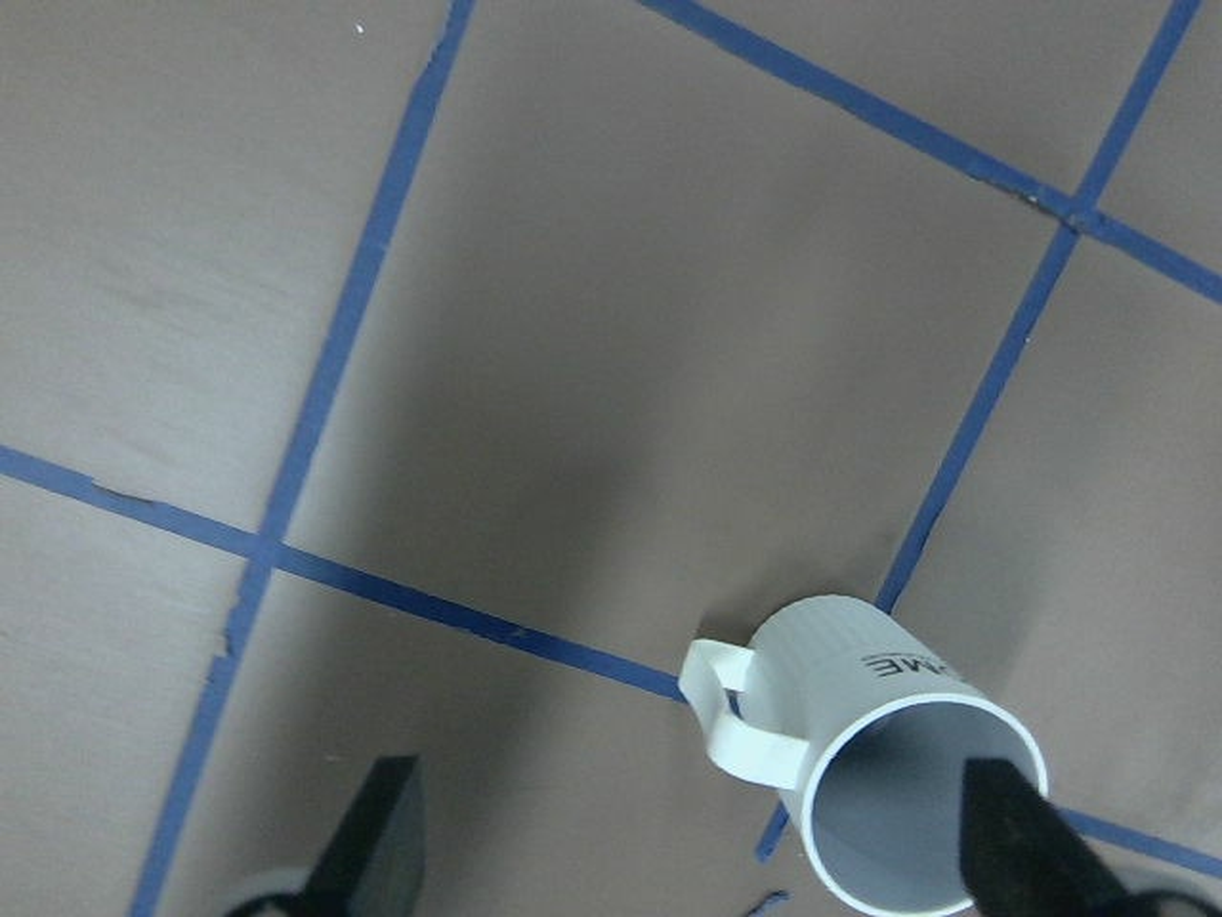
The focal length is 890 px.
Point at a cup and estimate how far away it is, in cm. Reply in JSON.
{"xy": [854, 721], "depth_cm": 27.8}
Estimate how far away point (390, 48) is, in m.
0.301
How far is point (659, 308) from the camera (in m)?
0.333
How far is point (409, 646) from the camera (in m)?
0.350
